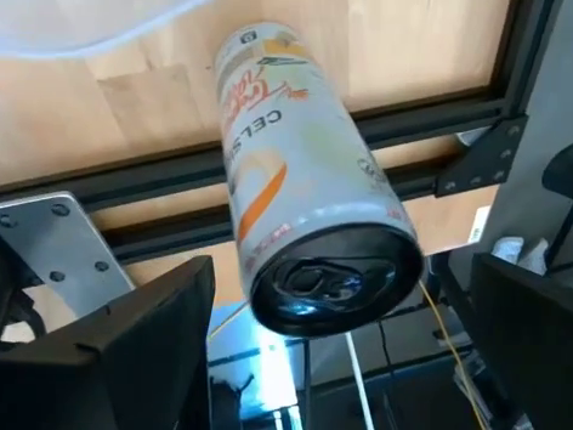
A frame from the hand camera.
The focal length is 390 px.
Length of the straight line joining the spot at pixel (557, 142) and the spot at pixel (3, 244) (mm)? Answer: Around 1830 mm.
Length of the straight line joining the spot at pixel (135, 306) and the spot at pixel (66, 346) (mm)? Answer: Around 16 mm.
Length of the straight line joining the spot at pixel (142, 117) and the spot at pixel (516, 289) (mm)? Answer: Around 210 mm.
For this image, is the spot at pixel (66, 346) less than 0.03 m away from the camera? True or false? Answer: false
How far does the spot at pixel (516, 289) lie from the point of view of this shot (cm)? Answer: Roughly 8.8 cm.
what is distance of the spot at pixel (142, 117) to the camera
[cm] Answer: The camera is 23.1 cm from the spot at pixel (142, 117).
